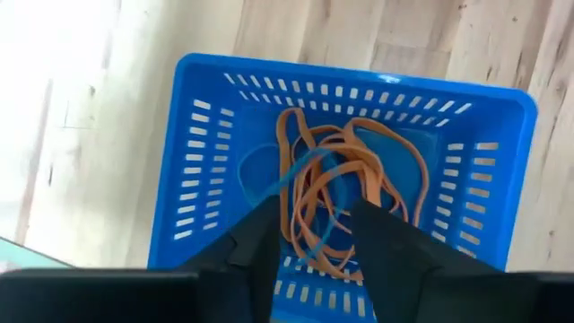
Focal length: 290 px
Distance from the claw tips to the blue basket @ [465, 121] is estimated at 3.5 in.
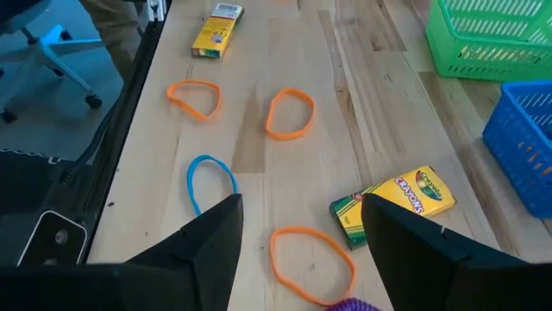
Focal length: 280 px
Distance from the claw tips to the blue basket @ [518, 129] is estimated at 8.6 in.
